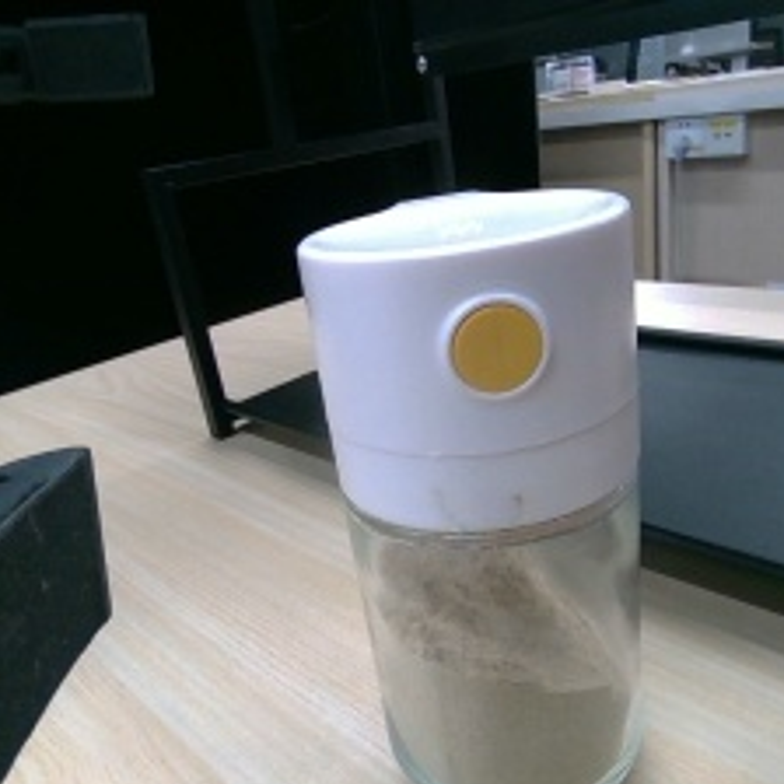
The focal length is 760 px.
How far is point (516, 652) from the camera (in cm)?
15.0
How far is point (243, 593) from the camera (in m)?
0.281
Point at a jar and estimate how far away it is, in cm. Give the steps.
Position in the image: (491, 526)
Opposite edges: (347, 518), (634, 507)
Apparent size = √((634 - 347)² + (518 - 507)²) = 287 px
True size ≈ 5.7 cm
Distance from the camera = focal length × true size / apparent size = 760 × 5.7 / 287 = 15.1 cm
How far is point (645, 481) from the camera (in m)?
0.300
